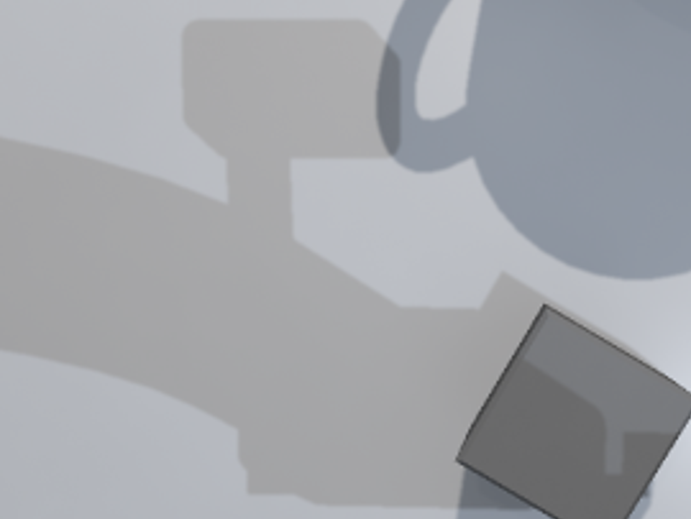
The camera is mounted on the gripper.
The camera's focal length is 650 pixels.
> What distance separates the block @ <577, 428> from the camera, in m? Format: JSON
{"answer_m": 0.129}
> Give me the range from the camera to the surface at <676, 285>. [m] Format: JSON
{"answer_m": 0.159}
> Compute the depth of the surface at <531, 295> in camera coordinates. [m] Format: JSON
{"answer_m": 0.171}
